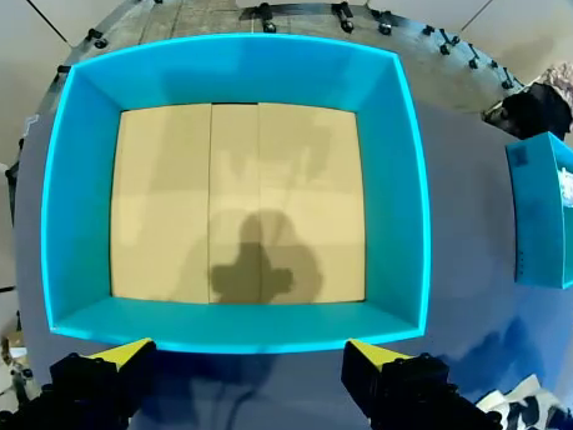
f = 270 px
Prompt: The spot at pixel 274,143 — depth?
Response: ~35.3 cm

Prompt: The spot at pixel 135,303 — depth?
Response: ~28.4 cm

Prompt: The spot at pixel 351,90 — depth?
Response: ~32.1 cm

